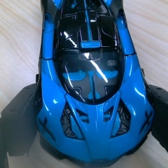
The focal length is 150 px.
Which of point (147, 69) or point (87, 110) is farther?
point (147, 69)

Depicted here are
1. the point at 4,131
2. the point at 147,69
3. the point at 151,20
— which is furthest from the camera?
the point at 151,20

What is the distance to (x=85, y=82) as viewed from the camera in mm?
74

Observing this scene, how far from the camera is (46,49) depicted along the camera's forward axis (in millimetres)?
80

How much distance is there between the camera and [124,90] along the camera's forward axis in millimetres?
75

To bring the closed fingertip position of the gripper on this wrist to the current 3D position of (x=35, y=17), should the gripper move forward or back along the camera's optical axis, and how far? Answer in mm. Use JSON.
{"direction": "forward", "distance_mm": 30}

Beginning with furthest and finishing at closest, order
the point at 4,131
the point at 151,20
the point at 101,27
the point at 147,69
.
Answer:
the point at 151,20
the point at 147,69
the point at 101,27
the point at 4,131

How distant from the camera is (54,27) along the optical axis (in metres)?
0.084

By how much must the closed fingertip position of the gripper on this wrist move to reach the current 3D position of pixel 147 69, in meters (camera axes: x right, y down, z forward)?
(0.047, -0.018, 0.010)

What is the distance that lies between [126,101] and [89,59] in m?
0.027

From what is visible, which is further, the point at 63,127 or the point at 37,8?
the point at 37,8

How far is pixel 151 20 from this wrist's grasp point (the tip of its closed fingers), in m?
0.096

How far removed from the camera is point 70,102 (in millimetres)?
71

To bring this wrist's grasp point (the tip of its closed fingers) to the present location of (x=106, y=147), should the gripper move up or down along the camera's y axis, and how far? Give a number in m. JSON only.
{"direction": "down", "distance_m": 0.021}

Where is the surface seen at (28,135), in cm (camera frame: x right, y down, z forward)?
(-2.7, 2.5, 7.2)

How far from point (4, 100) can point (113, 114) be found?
0.261 feet

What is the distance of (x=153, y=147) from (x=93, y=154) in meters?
0.053

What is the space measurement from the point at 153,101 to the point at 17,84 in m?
0.092

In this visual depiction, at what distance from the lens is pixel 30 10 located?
14.7 cm

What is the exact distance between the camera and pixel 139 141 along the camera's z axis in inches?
2.81

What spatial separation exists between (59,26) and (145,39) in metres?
0.086

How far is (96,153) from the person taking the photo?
66 mm

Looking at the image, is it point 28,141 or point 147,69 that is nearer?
point 28,141

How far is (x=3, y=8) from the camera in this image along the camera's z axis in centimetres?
14.7

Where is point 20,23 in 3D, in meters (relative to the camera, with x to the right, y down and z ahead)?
(-0.060, -0.057, 0.139)

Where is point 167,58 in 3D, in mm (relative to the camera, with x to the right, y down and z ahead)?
(69, -21, 129)

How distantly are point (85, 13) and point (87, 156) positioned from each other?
0.238 ft
